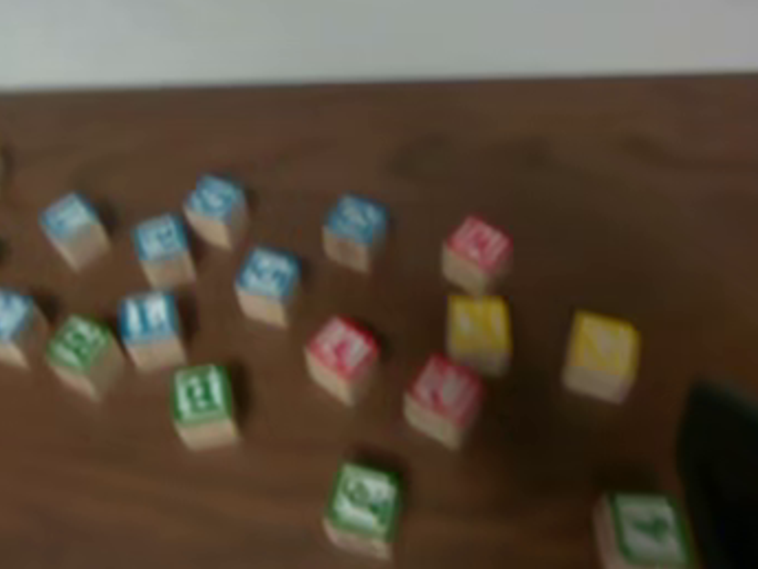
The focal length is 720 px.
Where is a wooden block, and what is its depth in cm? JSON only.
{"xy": [602, 351], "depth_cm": 38.0}
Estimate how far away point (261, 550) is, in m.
0.361
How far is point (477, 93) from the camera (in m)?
0.563
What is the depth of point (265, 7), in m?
0.542
